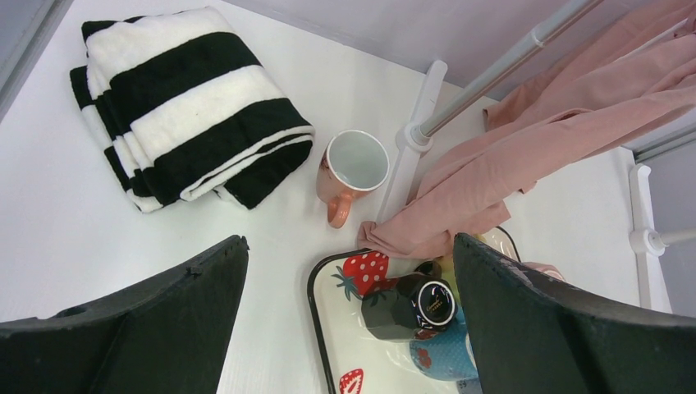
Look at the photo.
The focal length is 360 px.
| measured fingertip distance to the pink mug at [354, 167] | 347 mm. |
